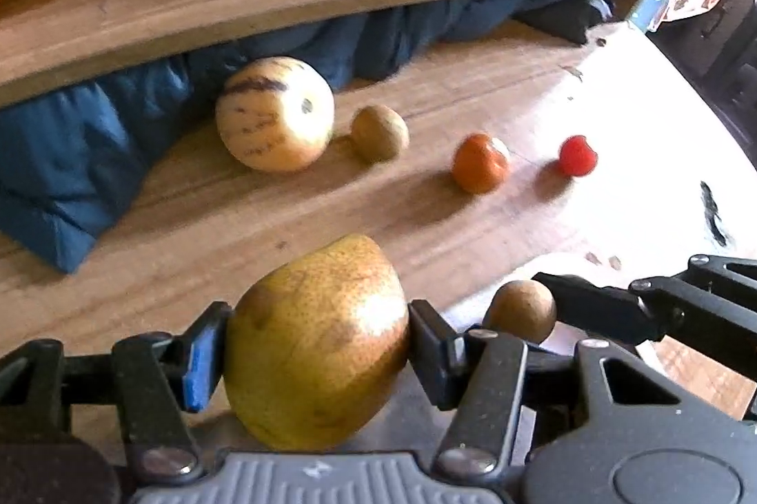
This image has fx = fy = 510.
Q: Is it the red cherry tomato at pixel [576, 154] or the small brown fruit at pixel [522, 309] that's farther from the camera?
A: the red cherry tomato
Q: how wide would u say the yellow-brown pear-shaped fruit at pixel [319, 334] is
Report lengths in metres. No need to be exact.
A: 0.05 metres
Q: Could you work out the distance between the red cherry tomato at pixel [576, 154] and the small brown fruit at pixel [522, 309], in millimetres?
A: Looks like 131 millimetres.
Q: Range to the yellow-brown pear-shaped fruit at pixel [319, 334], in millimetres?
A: I'd say 113 millimetres.
